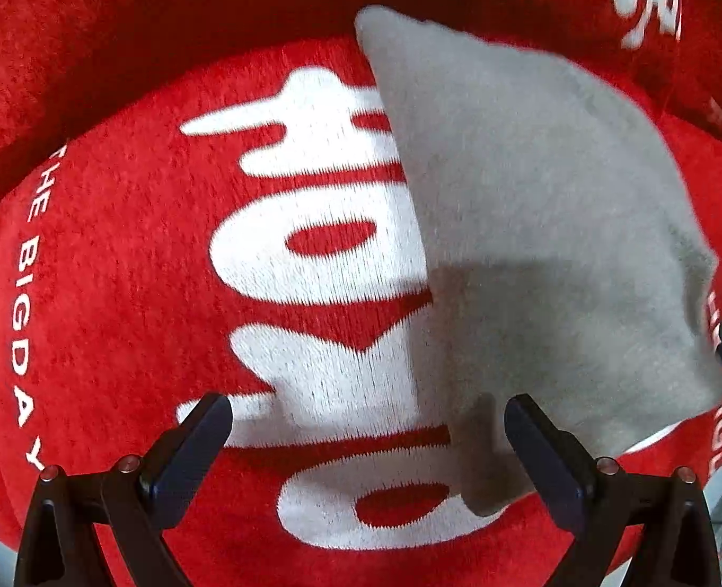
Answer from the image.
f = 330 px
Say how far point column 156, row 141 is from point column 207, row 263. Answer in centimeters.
11.2 cm
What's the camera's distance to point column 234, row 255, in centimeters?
15.7 cm
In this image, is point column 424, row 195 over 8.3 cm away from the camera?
yep
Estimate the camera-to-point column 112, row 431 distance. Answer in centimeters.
13.8 cm
